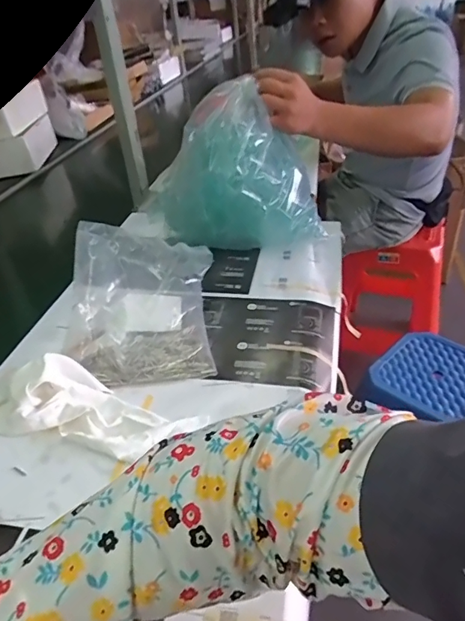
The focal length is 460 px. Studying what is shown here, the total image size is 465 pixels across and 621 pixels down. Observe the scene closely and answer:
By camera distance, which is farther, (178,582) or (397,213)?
(397,213)

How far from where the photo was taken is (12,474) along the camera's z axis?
46.5cm

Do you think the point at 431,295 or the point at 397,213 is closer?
the point at 397,213

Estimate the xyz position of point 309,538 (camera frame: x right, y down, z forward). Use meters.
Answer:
(0.036, 0.107, 0.215)

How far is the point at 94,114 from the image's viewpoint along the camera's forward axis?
1.738m

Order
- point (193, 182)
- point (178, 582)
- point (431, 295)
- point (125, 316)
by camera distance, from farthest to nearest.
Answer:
point (431, 295), point (193, 182), point (125, 316), point (178, 582)

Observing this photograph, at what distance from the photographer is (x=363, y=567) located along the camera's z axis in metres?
0.205

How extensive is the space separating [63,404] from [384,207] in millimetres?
1032

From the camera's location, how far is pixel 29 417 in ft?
1.637

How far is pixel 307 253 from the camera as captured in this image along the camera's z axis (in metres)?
0.795

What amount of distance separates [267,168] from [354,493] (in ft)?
1.937

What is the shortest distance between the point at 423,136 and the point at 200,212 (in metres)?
0.428

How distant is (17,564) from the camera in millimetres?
244

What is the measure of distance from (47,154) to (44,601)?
1457mm

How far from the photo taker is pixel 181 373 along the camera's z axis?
1.850ft

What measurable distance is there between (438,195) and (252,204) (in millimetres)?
776

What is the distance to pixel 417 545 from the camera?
0.599 ft

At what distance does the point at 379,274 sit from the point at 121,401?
53.98 inches

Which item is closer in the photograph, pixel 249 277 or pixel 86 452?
pixel 86 452

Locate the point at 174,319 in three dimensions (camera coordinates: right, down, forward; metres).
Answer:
(-0.084, 0.013, 0.658)

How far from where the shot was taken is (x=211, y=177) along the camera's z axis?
2.318 feet

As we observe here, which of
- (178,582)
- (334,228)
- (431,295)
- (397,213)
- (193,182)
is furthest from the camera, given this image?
(431,295)

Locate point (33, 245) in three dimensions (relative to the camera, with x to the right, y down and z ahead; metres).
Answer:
(-0.564, -0.183, 1.294)
